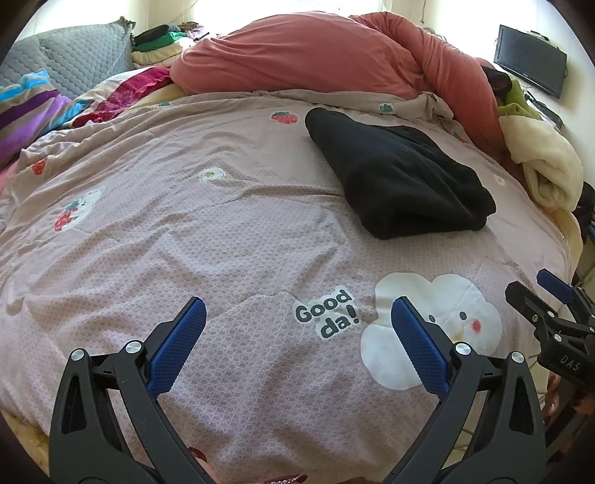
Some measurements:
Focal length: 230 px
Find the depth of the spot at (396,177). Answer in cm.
19.4 cm
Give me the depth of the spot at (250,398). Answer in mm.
102 mm
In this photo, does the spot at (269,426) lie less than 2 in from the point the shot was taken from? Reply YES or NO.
NO
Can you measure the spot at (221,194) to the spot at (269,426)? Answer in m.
0.224 m
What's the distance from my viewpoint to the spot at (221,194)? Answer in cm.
24.3 cm
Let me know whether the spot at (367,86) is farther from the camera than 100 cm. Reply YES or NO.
NO
